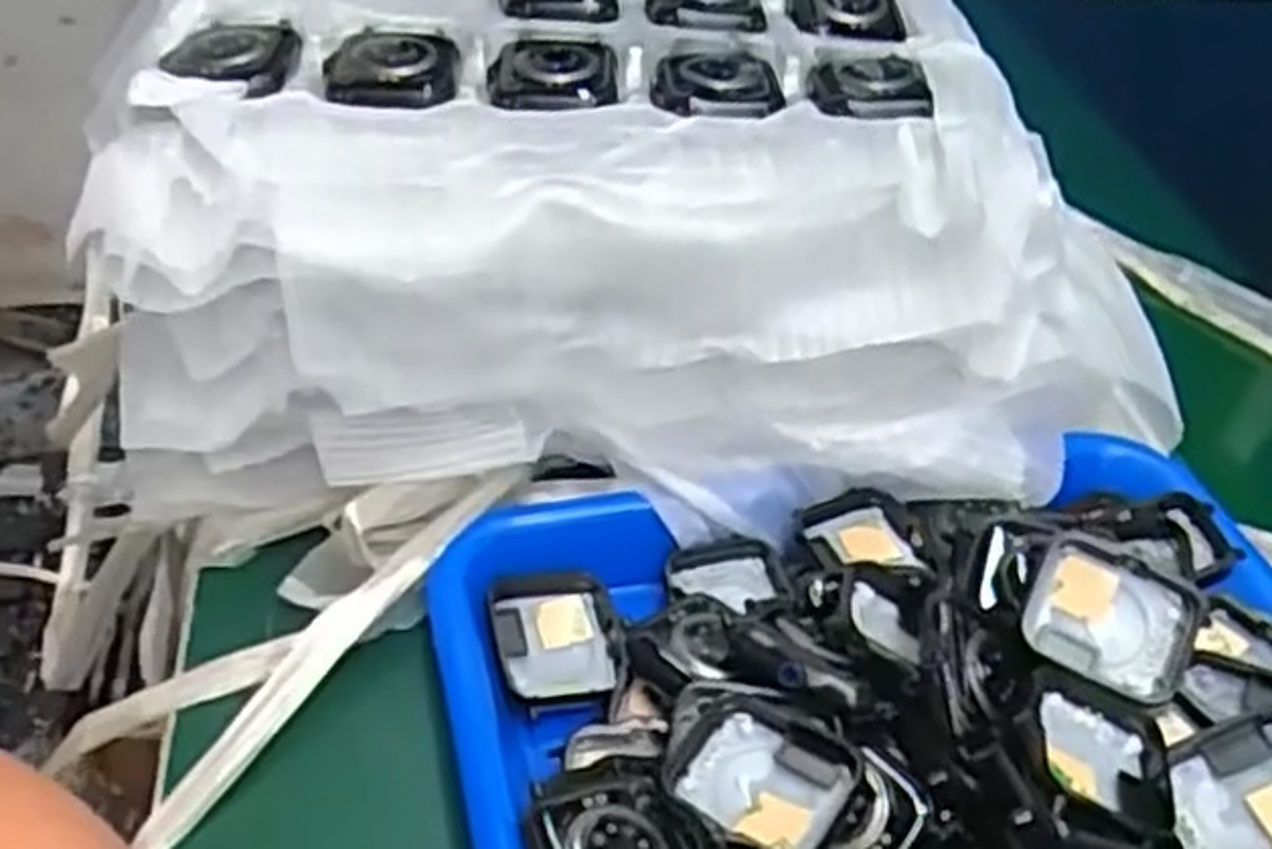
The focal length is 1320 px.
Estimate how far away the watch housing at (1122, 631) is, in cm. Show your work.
Opposite edges: (1030, 585), (1190, 656)
Actual size: about 4.7 cm
Apparent size = sqrt((1190 - 1030)^2 + (656 - 585)^2) = 175 px
Depth = focal length * actual size / apparent size = 1320 * 4.7 / 175 = 35.5 cm
